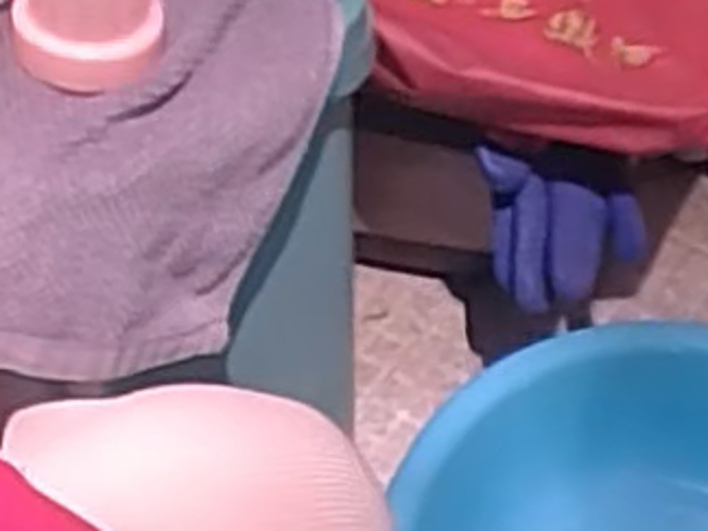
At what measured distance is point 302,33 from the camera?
574 millimetres

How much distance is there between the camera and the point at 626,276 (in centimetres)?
97.6

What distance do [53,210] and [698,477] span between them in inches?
17.15

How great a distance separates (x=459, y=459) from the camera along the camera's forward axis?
0.79 metres

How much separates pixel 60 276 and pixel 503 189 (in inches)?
12.03

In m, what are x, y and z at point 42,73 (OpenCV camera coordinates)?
(-0.126, -0.078, 0.551)

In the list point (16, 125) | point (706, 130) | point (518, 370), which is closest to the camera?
point (16, 125)

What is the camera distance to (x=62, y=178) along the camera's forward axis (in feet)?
1.75

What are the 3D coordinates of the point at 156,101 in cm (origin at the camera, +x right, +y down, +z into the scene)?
(-8.2, -6.8, 56.1)

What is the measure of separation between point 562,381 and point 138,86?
0.34m

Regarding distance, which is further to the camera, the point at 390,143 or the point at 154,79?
the point at 390,143

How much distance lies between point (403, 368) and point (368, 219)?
4.21 inches

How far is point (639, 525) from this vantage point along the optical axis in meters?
0.80

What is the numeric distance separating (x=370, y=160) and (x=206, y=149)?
31.7 cm

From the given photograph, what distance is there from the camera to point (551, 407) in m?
0.79

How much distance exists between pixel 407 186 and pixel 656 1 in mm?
201

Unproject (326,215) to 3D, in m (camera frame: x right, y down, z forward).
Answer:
(-0.017, -0.032, 0.872)

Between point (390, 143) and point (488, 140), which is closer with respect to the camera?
point (488, 140)

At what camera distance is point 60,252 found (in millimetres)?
546

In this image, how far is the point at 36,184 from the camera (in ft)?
1.74

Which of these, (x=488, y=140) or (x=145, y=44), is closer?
(x=145, y=44)

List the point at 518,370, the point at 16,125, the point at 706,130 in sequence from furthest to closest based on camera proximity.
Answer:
the point at 518,370, the point at 706,130, the point at 16,125

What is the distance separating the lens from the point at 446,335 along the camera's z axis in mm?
961
